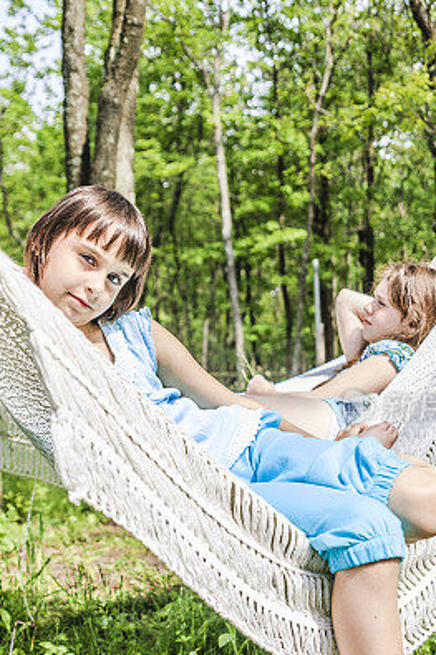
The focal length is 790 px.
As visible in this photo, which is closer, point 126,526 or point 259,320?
point 126,526

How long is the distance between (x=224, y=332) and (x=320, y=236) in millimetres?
4995

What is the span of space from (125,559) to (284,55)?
10.6 m

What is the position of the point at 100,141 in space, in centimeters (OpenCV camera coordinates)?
(-49, -75, 329)

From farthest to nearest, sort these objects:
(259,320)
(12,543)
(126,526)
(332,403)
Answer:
(259,320)
(12,543)
(332,403)
(126,526)

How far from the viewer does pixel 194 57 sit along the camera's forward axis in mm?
10701

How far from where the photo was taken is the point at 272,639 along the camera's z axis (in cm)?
108

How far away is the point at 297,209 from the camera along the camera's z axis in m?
13.0

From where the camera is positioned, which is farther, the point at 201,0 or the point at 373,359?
the point at 201,0

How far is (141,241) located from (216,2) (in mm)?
10044

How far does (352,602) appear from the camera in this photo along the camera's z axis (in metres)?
1.11

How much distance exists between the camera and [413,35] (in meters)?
9.18

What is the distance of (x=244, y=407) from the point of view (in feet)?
5.34

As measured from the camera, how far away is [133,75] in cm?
330

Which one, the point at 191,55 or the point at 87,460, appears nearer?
the point at 87,460

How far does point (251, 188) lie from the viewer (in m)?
12.0

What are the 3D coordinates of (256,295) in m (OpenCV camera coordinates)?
(0.81, -0.65, 17.38)

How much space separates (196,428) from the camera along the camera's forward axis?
1457mm

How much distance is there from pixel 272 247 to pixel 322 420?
11.5 m

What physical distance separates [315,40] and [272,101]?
1.14 m

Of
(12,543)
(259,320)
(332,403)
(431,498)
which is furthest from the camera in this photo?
(259,320)

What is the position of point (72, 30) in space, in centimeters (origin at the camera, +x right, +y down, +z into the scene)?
(-67, -133, 367)

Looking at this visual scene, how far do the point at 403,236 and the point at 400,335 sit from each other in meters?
12.0
